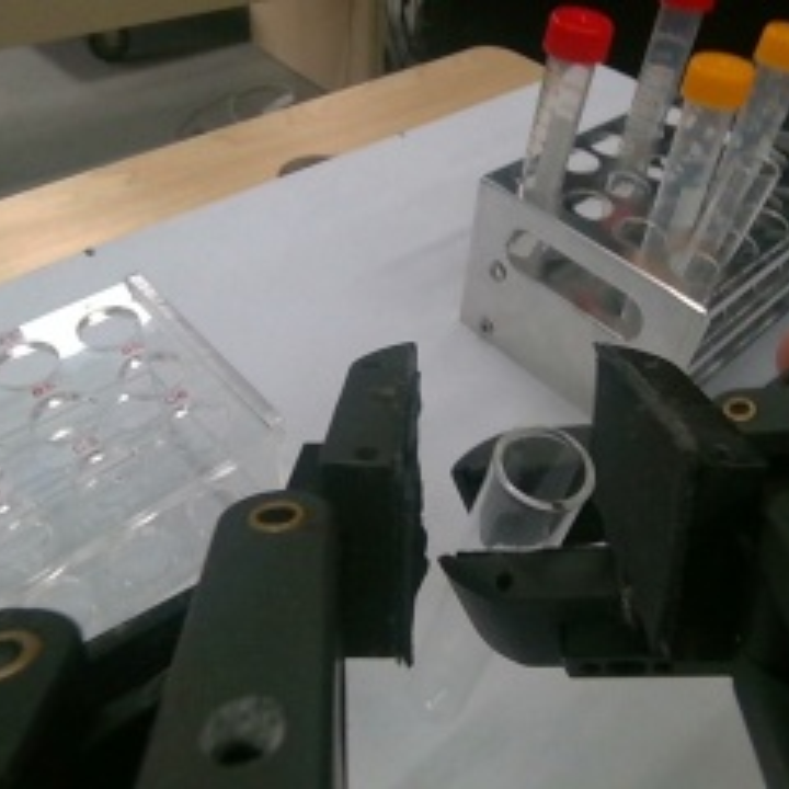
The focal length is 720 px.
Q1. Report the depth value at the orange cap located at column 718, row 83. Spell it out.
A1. twenty-three centimetres

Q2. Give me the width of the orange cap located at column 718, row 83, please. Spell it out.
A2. two centimetres

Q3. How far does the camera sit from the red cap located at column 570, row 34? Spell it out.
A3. twenty-three centimetres

